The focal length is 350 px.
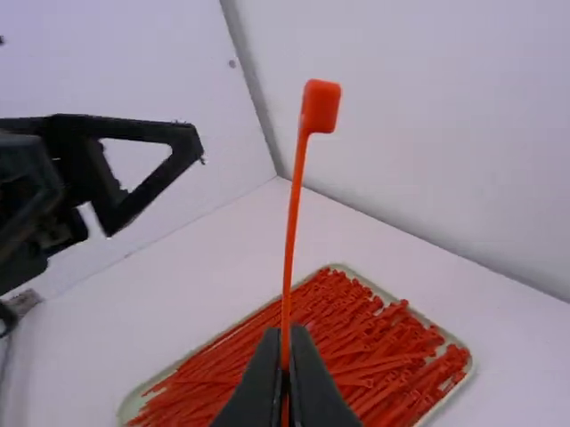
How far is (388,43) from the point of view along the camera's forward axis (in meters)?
0.485

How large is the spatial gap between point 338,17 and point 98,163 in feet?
1.616

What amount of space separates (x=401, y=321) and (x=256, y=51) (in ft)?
2.163

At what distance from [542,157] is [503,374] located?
9.35 inches

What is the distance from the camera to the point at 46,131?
174 mm

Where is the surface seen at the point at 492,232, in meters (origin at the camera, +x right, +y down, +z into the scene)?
(0.285, 0.021, 0.480)

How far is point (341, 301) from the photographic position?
0.484 meters

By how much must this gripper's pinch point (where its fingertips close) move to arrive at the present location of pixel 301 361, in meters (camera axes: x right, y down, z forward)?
(0.002, -0.005, -0.024)

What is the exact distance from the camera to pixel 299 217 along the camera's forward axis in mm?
741

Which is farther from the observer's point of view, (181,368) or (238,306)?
(238,306)

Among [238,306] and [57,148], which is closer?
[57,148]

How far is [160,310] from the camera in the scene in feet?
1.976

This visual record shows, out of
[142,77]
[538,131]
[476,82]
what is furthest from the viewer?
[142,77]

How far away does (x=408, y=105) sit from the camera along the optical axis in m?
0.506

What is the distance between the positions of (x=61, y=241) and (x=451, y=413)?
0.374 m

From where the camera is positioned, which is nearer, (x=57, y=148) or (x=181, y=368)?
(x=57, y=148)

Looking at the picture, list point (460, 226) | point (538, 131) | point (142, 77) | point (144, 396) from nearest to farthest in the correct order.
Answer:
point (538, 131) < point (144, 396) < point (460, 226) < point (142, 77)

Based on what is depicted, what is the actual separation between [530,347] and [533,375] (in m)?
0.035

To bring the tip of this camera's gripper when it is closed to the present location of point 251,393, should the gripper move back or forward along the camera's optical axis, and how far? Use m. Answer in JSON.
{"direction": "back", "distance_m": 0.034}

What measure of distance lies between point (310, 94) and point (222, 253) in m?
0.654

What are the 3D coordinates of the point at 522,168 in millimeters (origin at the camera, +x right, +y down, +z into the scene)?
(277, -57, 405)

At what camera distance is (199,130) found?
2.640 ft

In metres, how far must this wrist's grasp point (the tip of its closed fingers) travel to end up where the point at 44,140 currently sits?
0.164

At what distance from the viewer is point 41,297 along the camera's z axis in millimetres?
733

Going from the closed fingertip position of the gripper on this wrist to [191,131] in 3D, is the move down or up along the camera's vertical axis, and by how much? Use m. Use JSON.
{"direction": "up", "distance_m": 0.075}

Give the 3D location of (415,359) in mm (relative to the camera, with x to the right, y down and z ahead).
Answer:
(142, 156, 381)

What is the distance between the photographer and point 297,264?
1.993ft
